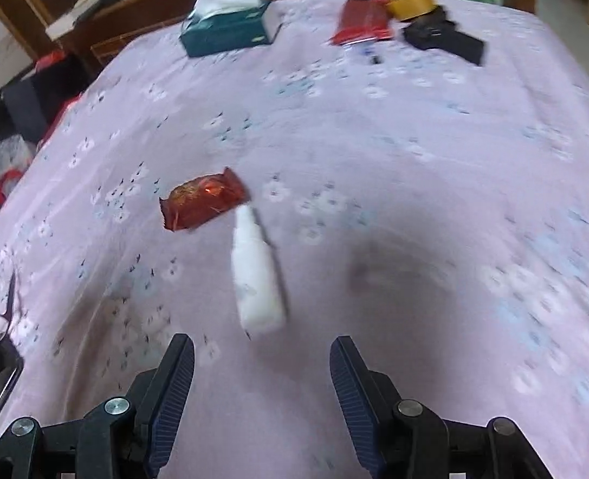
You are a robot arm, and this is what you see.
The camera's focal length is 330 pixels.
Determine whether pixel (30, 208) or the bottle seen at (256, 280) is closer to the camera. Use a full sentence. Of pixel (30, 208) and the bottle seen at (256, 280), nearest the camera position is the bottle seen at (256, 280).
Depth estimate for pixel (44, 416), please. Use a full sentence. The depth of pixel (44, 416) is 0.219 metres.
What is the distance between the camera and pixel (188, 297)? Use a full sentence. From the viewpoint of this photo, pixel (188, 297) is 0.254 metres away.
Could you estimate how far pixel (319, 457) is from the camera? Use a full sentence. The depth of pixel (319, 457) is 0.175 metres.
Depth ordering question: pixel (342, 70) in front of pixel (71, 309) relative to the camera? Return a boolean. false
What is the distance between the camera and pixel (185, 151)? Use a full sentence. The depth at pixel (185, 151) is 0.349 metres.
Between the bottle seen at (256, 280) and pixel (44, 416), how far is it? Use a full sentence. Measured in 3D, the distance from pixel (44, 416) to the bottle seen at (256, 280) is 0.256 metres.
